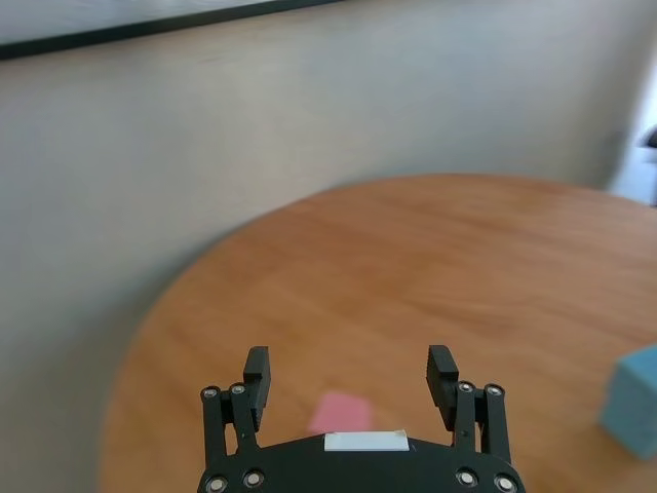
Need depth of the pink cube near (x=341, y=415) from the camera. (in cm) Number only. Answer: 25.3
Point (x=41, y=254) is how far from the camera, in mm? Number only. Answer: 424
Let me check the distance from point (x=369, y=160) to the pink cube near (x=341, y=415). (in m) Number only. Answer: 0.452
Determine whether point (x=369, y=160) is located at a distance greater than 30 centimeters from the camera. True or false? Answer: true
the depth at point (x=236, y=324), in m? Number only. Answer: 0.382
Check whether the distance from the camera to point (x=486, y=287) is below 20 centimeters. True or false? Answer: false
